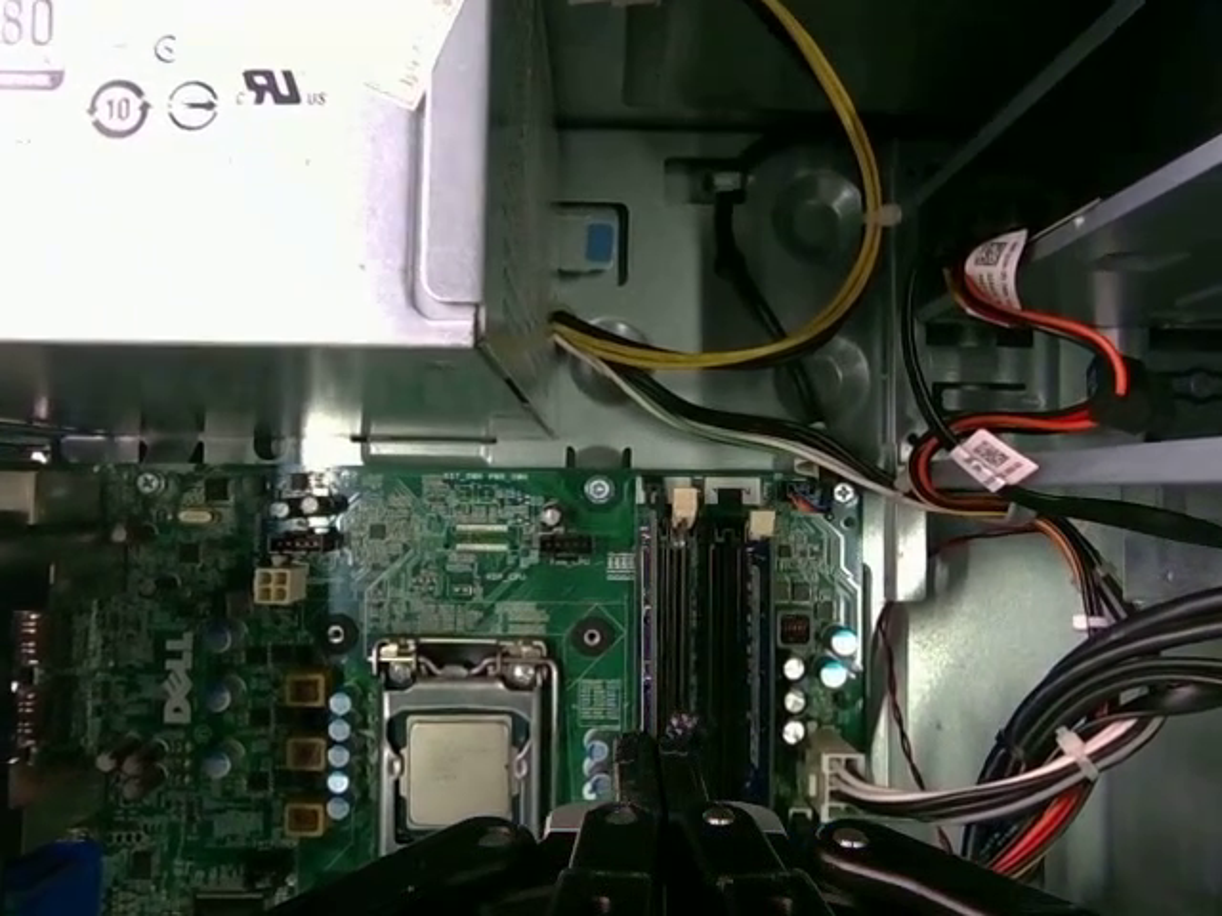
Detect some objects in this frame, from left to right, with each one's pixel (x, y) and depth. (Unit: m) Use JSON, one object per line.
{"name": "green computer motherboard", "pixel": [279, 682], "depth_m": 0.221}
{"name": "silver CPU processor", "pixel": [470, 728], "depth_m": 0.217}
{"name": "blue plastic part", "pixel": [600, 237], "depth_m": 0.239}
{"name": "black cable bundle", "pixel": [793, 432], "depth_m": 0.224}
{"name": "black cable bundle", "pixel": [1121, 672], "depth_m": 0.170}

